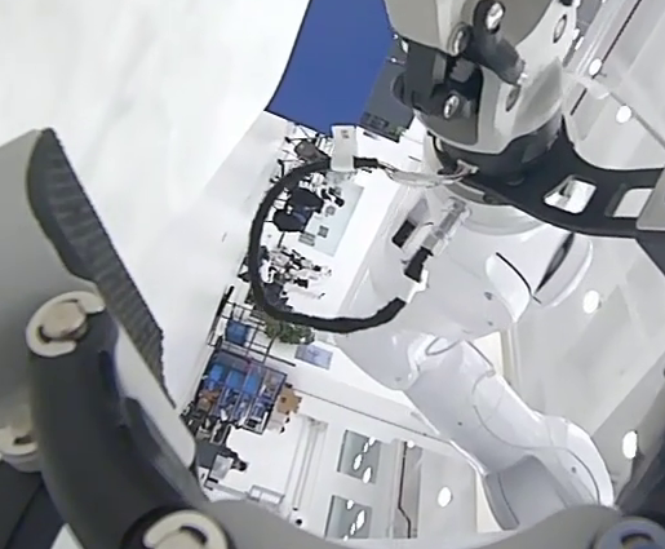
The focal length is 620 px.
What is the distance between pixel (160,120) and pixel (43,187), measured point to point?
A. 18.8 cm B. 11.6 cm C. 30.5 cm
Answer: C
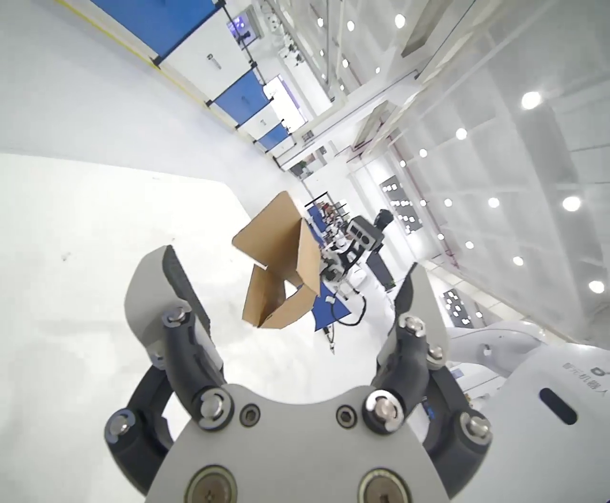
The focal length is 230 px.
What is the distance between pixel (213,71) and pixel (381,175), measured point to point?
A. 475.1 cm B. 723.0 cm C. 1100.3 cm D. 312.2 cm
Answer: B
